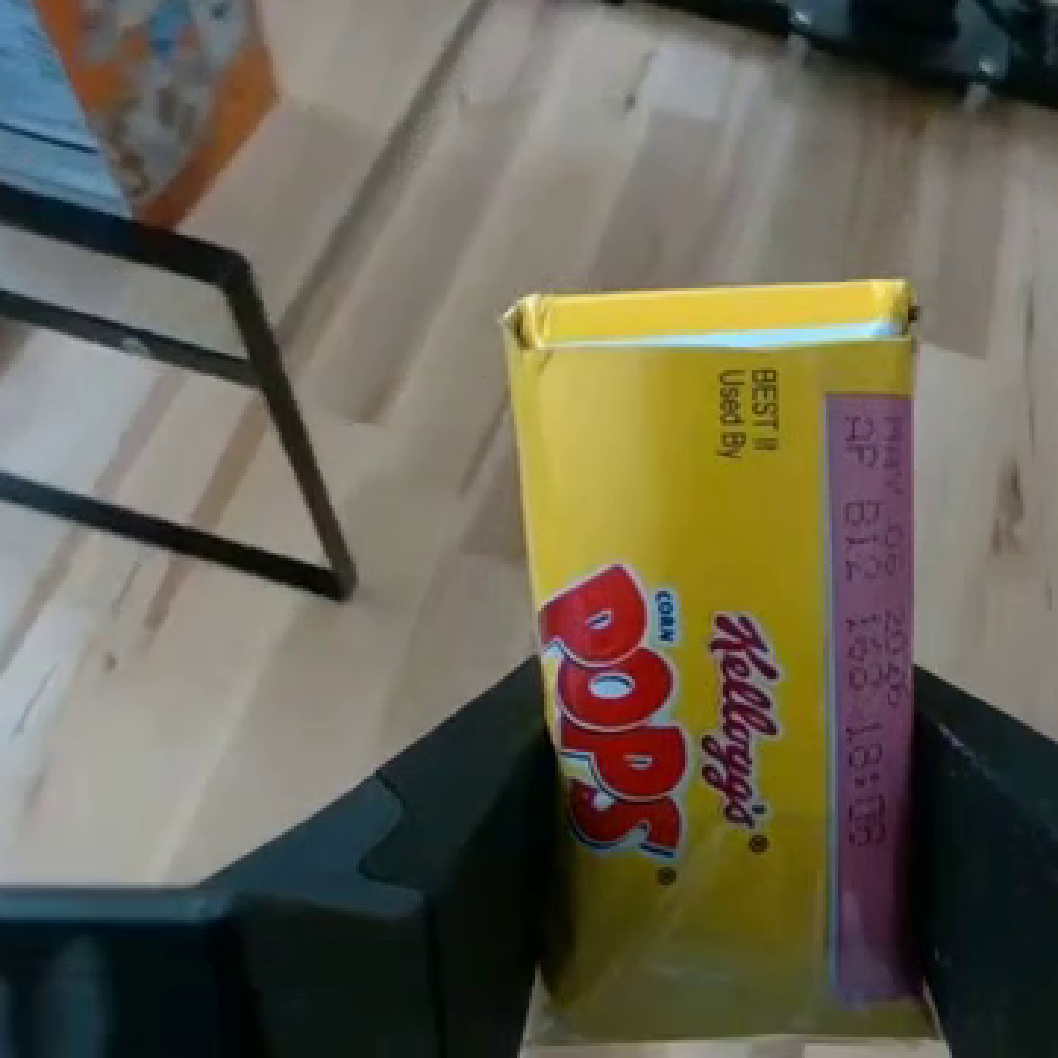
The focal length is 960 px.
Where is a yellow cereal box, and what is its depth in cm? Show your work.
Position in the image: (709, 401)
Edges: (546, 667), (910, 659)
Size in pixels = √((910 - 546)² + (667 - 659)²) = 364 px
True size ≈ 3.2 cm
Depth = focal length · true size / size in pixels = 960 · 3.2 / 364 = 8.4 cm
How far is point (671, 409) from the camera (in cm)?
7.9
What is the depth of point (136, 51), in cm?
22.3
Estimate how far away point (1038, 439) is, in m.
0.444
